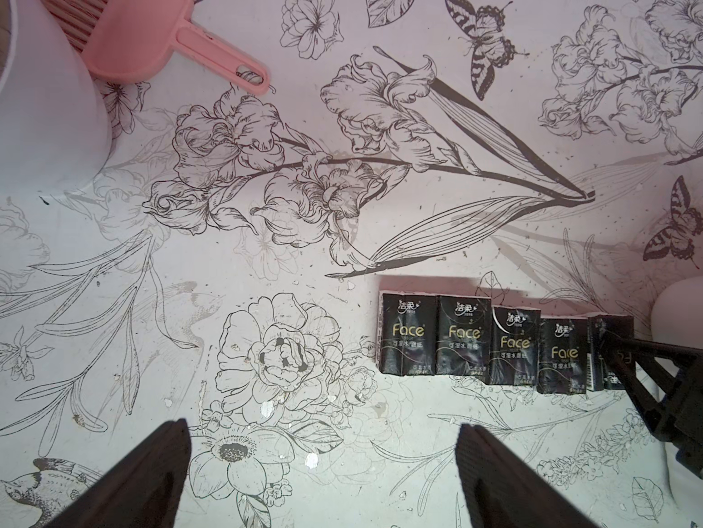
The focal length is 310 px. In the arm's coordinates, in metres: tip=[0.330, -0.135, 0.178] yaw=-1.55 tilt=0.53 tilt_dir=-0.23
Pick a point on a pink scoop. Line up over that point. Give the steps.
Pink scoop: at (168, 42)
Spot straight below the gripper: (299, 341)
Offset right in the picture ≈ -0.104 m
Offset up in the picture ≈ 0.228 m
Picture right, in the arm's axes = (cos(yaw), sin(yaw)) = (cos(-1.55), sin(-1.55)) = (0.021, -1.000)
Picture up, in the arm's axes = (-sin(yaw), cos(yaw)) = (1.000, 0.021)
Move = offset right · picture right + offset up · picture up = -0.104 · (0.021, -1.000) + 0.228 · (1.000, 0.021) = (0.226, 0.109) m
Goal = tip + move = (0.330, -0.135) + (0.226, 0.109) = (0.556, -0.026) m
Distance to move = √(0.226² + 0.109²) = 0.251 m
Already lined up (within 0.02 m)? 0.251 ≥ 0.02, so no
